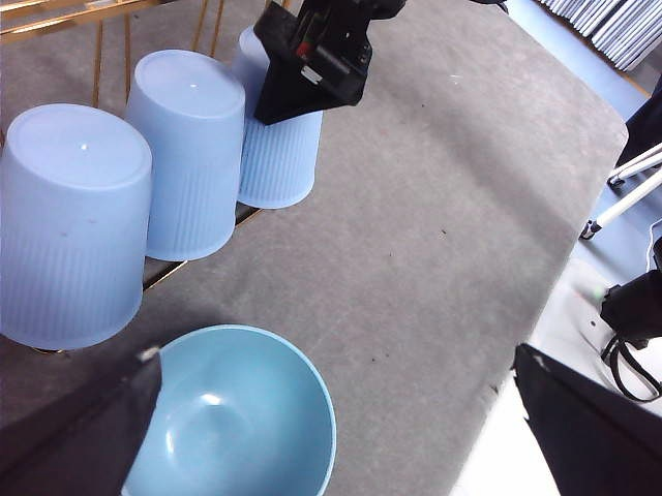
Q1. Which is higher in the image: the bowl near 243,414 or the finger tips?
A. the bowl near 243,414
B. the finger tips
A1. B

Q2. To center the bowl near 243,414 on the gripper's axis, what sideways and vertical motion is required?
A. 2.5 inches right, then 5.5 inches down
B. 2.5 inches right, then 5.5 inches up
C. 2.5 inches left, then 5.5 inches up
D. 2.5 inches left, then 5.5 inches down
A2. D

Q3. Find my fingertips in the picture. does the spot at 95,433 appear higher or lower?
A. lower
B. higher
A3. A

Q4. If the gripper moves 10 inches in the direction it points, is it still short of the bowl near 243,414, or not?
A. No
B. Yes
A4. A

